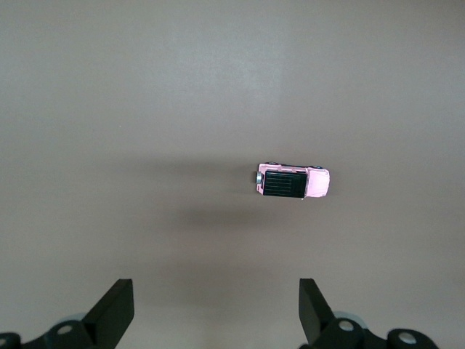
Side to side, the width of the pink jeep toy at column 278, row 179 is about 5.2 centimetres.
